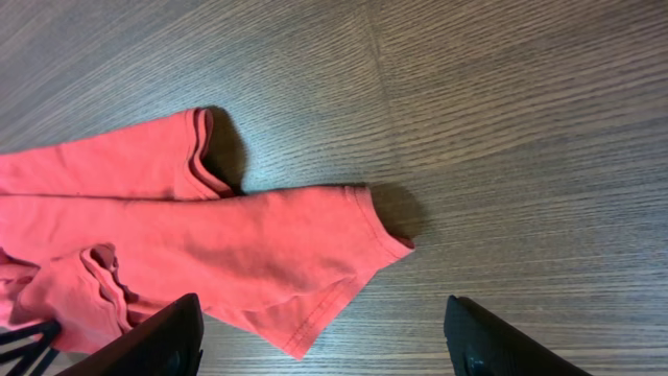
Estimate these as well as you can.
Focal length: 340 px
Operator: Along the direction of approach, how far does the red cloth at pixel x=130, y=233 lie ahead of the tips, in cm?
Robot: approximately 17.2 centimetres
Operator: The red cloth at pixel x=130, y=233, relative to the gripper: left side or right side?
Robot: left
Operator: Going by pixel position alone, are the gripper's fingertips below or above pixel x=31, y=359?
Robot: above
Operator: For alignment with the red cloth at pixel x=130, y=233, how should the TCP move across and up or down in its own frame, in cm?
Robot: left 17.2 centimetres, down 8.5 centimetres
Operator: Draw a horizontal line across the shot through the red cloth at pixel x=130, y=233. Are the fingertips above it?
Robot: no
